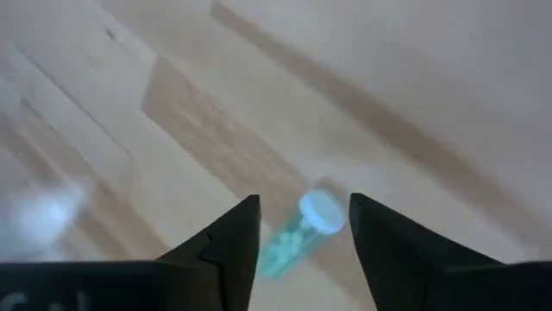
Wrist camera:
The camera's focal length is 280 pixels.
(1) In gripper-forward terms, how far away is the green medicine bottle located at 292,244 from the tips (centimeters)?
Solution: Approximately 5.3 cm.
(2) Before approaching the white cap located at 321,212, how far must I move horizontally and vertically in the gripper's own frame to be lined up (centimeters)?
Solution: In the end effector's frame, pointing the fingers straight at the white cap located at 321,212 calls for a shift of 1.3 cm to the right and 2.3 cm down.
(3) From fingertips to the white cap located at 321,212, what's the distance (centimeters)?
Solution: 4.4 cm, roughly.
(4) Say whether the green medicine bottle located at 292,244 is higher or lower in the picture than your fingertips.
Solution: In the picture, the green medicine bottle located at 292,244 appears lower than the fingertips.
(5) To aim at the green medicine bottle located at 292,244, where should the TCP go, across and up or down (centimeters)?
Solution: Adjust 0.1 cm to the left and 5.8 cm down.
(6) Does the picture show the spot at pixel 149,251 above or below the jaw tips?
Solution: In the picture, the spot at pixel 149,251 is below the jaw tips.
